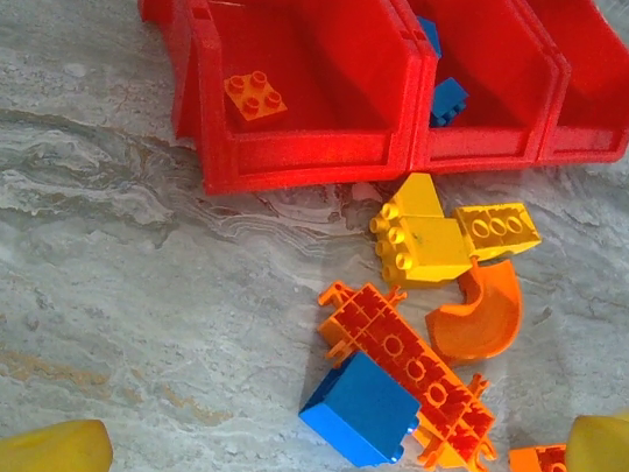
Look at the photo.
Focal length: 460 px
[request] Suppose the blue brick at (365,406) is to be moved into the orange lego at (255,94)'s column of the photo. Is the needed shift toward the left?
[reply] Yes.
[request] If my eyes are on the orange lego at (255,94) and I'm where the camera is, should I glance right or left to spot the blue brick at (365,406)?
[reply] Right.
